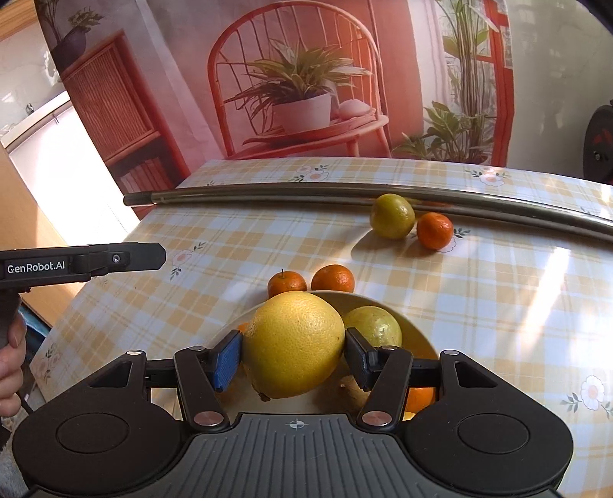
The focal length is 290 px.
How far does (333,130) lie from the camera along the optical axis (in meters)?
0.643

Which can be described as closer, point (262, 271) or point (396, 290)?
point (396, 290)

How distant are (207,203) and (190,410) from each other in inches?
17.28

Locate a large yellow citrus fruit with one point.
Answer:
(295, 340)

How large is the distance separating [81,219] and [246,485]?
51.04 inches

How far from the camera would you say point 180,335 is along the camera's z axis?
27.4 centimetres

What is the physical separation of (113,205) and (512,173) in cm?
136.3

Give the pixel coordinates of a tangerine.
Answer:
[435, 230]

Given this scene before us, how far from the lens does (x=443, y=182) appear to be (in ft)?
1.113

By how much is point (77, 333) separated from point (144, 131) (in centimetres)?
48.4

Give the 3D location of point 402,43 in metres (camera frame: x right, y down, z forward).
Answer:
(0.266, -0.548, 0.499)

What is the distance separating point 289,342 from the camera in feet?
0.384

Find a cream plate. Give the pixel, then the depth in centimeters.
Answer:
(414, 333), 18.4 centimeters

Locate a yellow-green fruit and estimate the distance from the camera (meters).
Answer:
(392, 215), 0.264 meters

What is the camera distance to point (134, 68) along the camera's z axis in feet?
1.462

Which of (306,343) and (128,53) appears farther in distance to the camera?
(128,53)

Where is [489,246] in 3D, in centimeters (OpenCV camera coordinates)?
(20.1, -2.3, 24.5)

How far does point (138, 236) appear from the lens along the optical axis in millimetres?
456

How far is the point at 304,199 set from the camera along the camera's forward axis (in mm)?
362

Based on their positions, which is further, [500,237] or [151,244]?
[500,237]

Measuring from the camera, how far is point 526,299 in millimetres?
193
